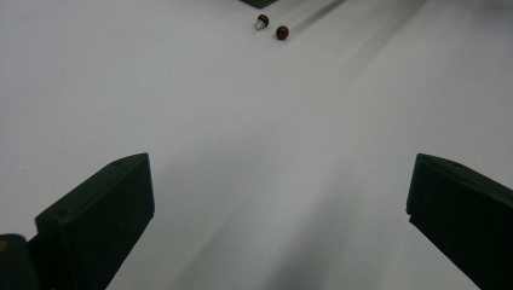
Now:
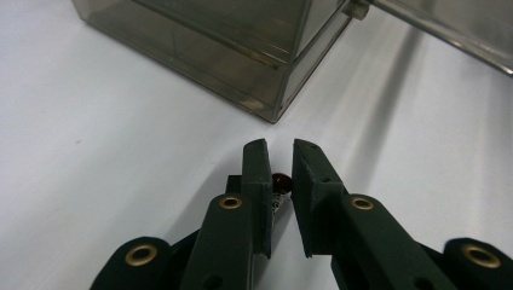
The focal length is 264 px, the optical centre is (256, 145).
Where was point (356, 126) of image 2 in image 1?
[305, 16]
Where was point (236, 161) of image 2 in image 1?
[240, 18]
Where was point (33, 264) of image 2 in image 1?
[154, 32]
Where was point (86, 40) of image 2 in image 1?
out of view
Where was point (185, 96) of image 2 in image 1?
out of view
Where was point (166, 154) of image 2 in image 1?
[208, 13]
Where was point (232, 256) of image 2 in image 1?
on the gripper
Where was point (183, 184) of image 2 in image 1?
[214, 22]
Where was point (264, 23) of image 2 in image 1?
out of view
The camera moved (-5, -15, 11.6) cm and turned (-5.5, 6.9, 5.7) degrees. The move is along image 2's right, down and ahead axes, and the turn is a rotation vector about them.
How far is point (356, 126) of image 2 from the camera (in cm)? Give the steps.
In image 1: (305, 16)
Lens distortion: small
With the camera's turn undone = (305, 16) rotated by (5.5, -6.9, -5.7) degrees = (260, -18)
Disparity in y = -18 − 126 = -144 px
Pixels from centre = -18 − 145 = -163 px
Depth = (focal length × move down − pixels from centre × move ahead) / disparity = (264 × (-15) − (-163) × 11.6) / (-144) = (-3960 − (-1890.8)) / (-144) = -2069.2 / (-144) = 14.4 cm
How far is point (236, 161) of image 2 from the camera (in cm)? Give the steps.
In image 1: (240, 18)
Lens distortion: small
With the camera's turn undone = (240, 18) rotated by (5.5, -6.9, -5.7) degrees = (191, -13)
Disparity in y = -13 − 161 = -174 px
Pixels from centre = -13 − 145 = -158 px
Depth = (focal length × move down − pixels from centre × move ahead) / disparity = (264 × (-15) − (-158) × 11.6) / (-174) = (-3960 − (-1832.8)) / (-174) = -2127.2 / (-174) = 12.2 cm
